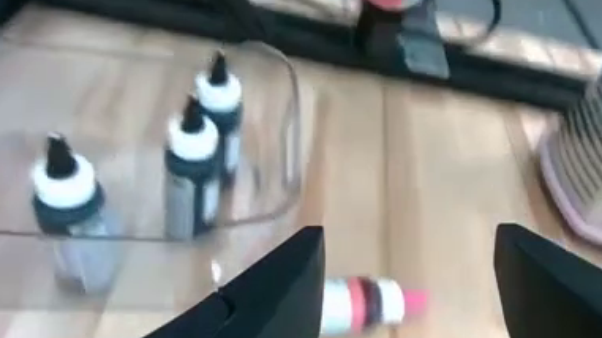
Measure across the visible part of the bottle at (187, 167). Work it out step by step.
Physical size: about 3.2 cm
Endpoints: (166, 167), (220, 167)
Apparent size = 220 - 166 = 54 px
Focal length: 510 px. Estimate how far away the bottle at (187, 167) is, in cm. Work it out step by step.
Distance = focal length * physical size / apparent size = 510 * 3.2 / 54 = 30.2 cm
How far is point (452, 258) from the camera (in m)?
0.418
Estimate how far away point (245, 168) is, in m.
0.434
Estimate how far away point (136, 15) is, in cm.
53.1
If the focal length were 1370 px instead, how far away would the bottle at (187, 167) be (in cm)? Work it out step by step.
Distance = focal length * physical size / apparent size = 1370 * 3.2 / 54 = 81.2 cm
